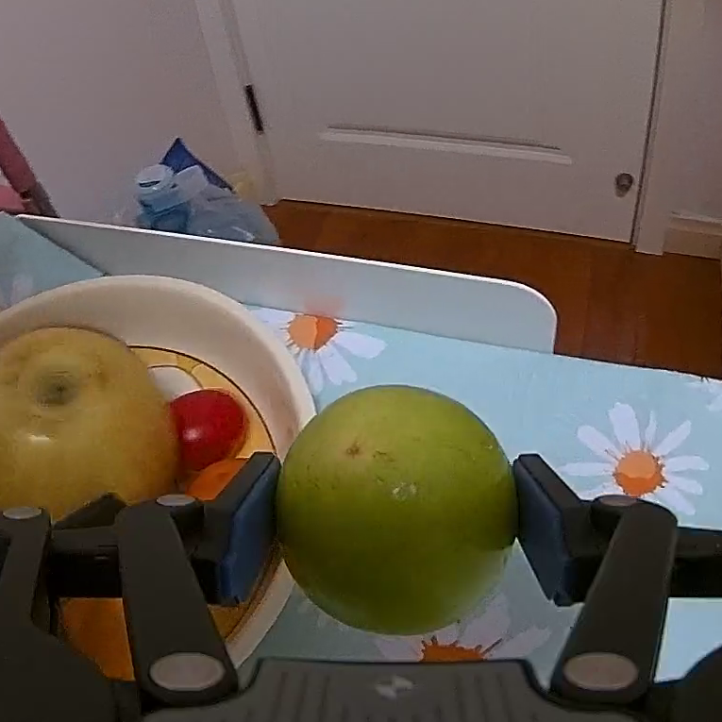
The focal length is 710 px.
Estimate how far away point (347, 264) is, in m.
0.281
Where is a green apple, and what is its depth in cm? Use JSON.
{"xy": [394, 510], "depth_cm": 11.0}
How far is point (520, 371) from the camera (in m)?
0.278
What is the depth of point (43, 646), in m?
0.056
